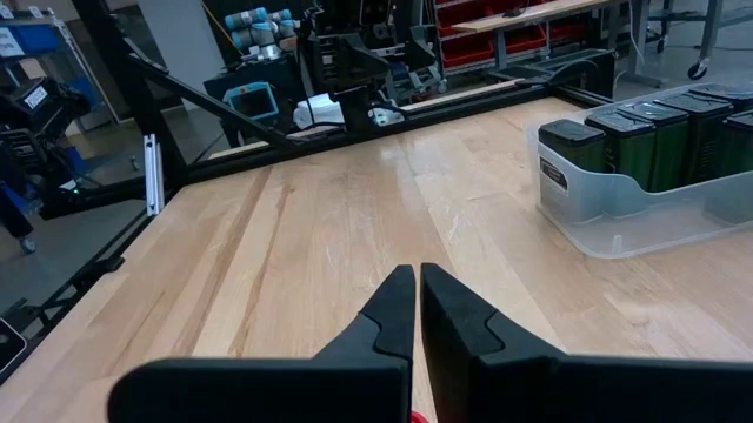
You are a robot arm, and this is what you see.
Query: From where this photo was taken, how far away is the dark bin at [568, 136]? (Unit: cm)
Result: 32.5 cm
